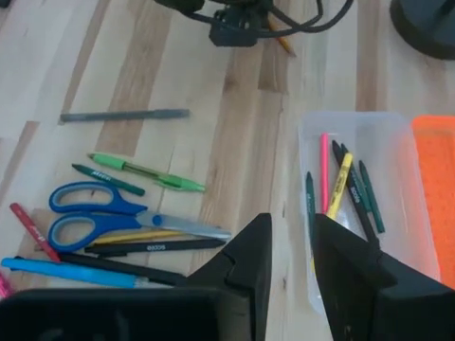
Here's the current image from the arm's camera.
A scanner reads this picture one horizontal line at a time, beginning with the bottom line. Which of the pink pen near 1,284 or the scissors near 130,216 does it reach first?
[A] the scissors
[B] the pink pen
B
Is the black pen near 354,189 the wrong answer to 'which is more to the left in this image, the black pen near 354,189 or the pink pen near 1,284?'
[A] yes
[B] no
A
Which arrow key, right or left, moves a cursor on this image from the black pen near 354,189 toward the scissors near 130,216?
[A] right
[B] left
B
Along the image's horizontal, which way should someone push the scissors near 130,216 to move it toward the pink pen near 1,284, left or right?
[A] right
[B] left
B
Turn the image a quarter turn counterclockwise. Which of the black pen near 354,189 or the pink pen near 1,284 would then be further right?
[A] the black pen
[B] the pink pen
B
